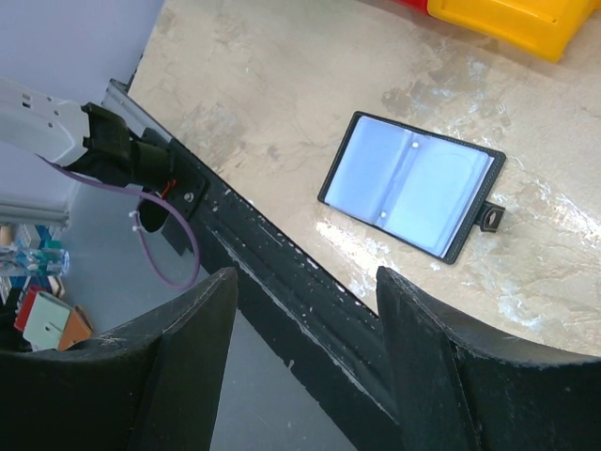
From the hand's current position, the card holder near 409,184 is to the right.
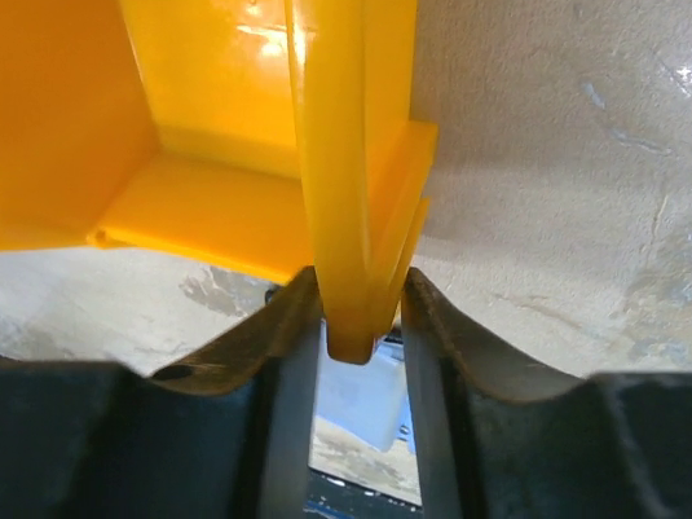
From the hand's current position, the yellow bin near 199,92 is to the left.
